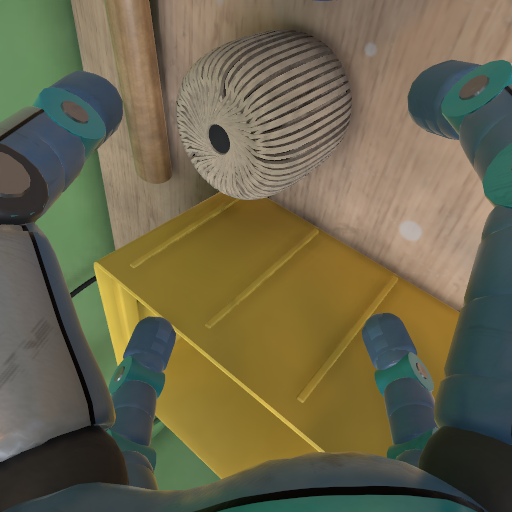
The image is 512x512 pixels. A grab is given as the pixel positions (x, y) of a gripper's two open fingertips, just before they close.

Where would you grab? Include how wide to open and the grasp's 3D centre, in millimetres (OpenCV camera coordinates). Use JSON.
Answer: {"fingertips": [[224, 25], [300, 196]], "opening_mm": 90, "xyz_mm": [4, -71, 208]}

